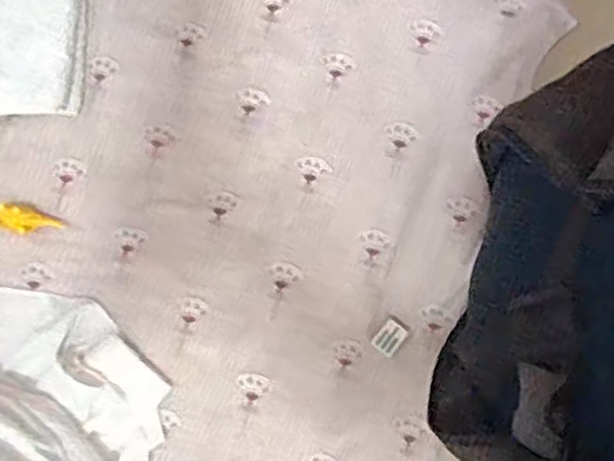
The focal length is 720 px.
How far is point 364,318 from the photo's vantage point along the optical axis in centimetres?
97.0

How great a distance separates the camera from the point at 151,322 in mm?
987

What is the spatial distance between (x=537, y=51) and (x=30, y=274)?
30.07 inches

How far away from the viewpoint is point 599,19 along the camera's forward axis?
1.600 meters

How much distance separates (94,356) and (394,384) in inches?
15.48

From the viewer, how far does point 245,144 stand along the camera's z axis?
999mm

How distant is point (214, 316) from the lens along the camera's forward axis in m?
0.987

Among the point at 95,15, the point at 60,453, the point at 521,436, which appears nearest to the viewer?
the point at 521,436

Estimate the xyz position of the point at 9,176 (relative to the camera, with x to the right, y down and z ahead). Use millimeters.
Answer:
(-411, -76, 1016)

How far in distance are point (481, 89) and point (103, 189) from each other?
542 mm

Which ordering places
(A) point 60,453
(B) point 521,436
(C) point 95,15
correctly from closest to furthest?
(B) point 521,436 < (A) point 60,453 < (C) point 95,15

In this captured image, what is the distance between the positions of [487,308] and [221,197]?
2.124 feet

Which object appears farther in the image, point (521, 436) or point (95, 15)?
point (95, 15)

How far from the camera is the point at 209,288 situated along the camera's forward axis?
0.993 m

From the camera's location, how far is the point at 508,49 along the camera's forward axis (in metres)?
0.991

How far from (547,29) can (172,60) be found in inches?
20.82

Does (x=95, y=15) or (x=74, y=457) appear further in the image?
(x=95, y=15)

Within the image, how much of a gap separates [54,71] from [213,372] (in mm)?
462

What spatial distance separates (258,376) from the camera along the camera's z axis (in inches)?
38.33

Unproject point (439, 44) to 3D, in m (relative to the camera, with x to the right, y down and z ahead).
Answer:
(0.184, -0.258, 0.982)

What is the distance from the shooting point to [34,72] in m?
0.991

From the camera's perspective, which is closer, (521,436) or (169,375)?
(521,436)

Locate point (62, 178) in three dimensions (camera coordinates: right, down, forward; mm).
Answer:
(-336, -73, 1009)
